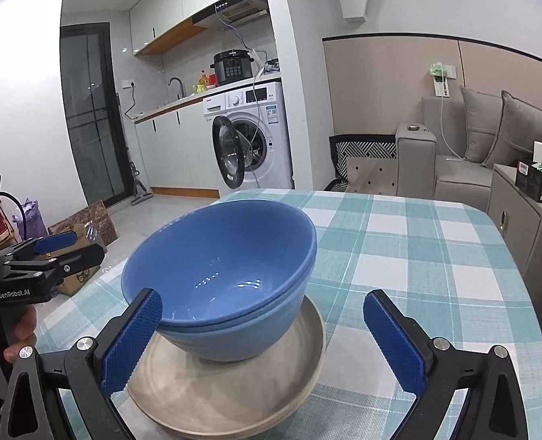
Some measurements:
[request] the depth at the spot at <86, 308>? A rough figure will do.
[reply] Looks like 30 cm.
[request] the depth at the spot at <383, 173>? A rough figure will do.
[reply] Looks like 173 cm.
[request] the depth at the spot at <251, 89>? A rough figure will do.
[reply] Looks like 137 cm.
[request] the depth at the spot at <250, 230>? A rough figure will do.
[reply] Looks like 26 cm.
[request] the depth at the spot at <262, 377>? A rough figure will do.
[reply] Looks like 19 cm.
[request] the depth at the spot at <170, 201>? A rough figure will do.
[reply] Looks like 224 cm.
